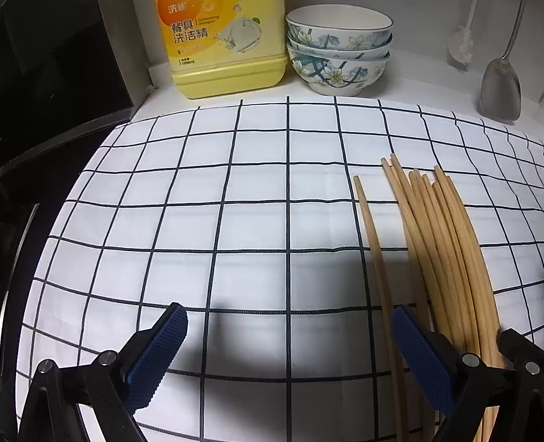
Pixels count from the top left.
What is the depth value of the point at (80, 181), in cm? about 19.3cm
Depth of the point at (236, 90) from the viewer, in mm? about 275mm
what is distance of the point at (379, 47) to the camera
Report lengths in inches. about 7.6in
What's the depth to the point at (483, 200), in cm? about 16.8cm
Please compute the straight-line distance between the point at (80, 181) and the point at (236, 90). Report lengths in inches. about 7.9in
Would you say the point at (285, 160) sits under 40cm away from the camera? yes
